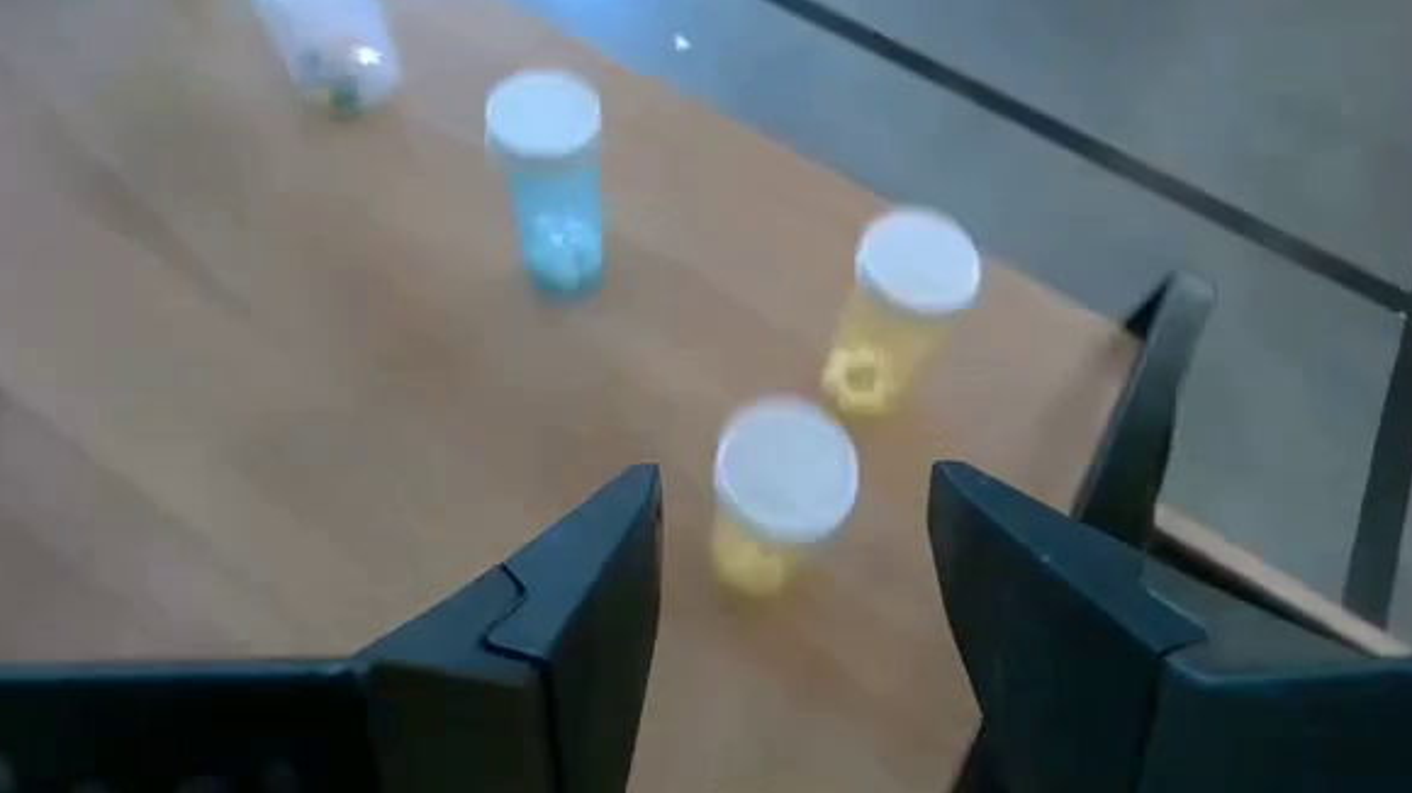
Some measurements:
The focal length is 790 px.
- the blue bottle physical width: 22 millimeters
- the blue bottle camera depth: 184 millimeters
